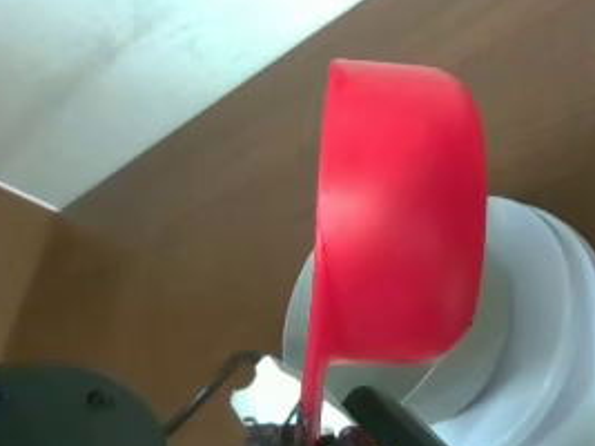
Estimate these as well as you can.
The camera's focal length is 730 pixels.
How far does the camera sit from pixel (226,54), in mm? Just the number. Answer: 768
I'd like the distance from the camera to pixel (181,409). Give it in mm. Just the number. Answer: 586
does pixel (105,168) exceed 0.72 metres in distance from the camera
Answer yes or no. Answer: Yes
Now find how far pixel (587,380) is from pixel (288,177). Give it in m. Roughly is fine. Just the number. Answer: 0.36
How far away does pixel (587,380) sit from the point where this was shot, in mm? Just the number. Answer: 303
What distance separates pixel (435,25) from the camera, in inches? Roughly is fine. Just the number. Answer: 22
